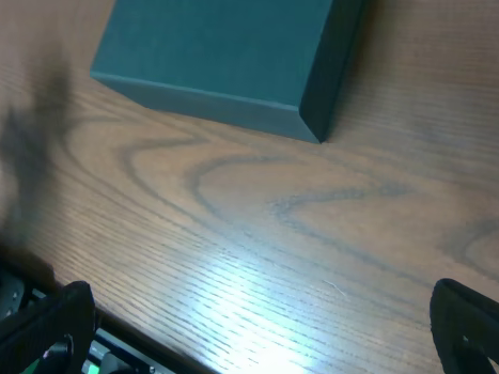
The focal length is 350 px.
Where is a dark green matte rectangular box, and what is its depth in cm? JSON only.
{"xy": [229, 57], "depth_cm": 24.8}
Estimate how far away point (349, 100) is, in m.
0.30
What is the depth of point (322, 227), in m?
0.29
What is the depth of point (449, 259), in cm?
25.3
